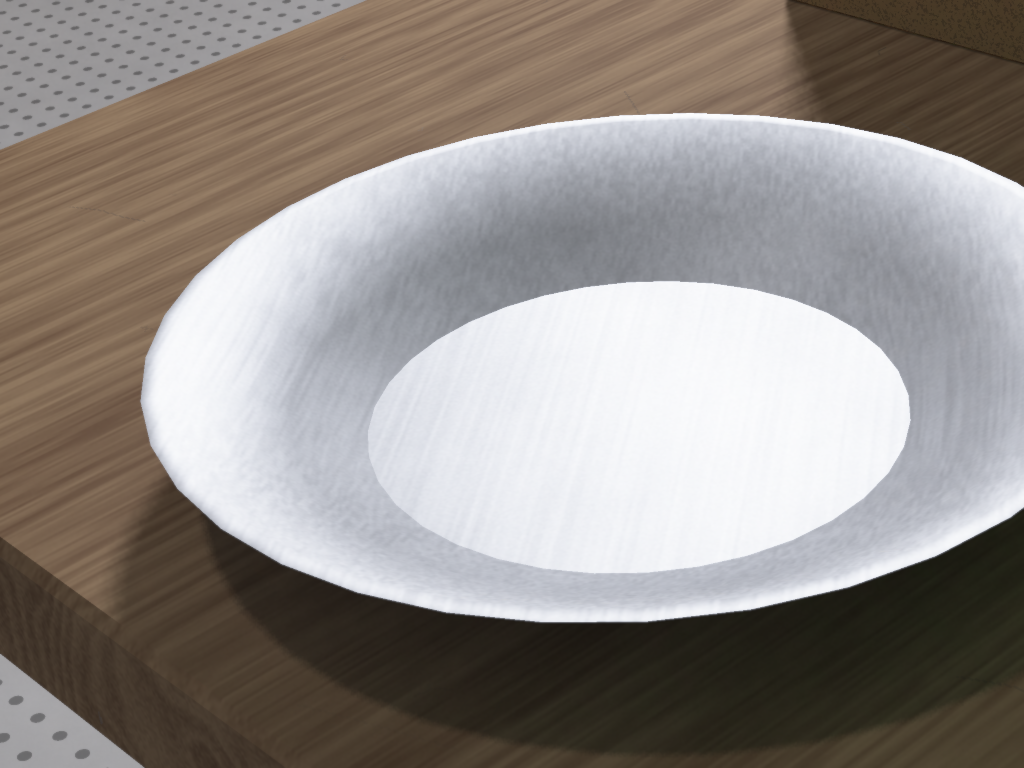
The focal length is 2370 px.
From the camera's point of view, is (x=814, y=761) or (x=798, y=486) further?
(x=798, y=486)

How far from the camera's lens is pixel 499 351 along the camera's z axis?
435 mm

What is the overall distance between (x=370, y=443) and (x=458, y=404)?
19mm

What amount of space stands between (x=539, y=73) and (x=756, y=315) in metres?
0.13

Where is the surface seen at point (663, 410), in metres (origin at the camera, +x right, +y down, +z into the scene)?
(0.026, 0.005, 0.413)

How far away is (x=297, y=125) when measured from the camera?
537 mm

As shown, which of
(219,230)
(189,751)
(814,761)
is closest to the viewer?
(814,761)

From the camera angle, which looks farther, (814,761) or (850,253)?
(850,253)

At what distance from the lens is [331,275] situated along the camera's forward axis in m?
0.44

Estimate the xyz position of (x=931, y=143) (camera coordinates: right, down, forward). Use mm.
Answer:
(89, -51, 501)

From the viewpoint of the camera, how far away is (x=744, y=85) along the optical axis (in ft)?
1.75

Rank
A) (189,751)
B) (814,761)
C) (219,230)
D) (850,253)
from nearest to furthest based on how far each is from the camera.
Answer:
1. (814,761)
2. (189,751)
3. (850,253)
4. (219,230)

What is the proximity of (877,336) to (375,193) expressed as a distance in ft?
0.33

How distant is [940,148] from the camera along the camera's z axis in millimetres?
499

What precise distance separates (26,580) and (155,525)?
0.077ft

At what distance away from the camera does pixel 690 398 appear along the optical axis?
1.363 feet

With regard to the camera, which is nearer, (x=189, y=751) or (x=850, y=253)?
(x=189, y=751)

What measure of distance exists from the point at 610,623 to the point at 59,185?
20.8 centimetres

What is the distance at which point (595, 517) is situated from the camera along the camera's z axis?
15.22 inches

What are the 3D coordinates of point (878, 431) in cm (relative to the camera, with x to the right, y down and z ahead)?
(6.2, 0.8, 40.1)

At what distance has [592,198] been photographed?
46.4 cm

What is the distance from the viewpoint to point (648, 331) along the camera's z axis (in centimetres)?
43.6

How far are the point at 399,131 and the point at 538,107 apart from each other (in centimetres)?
3.2
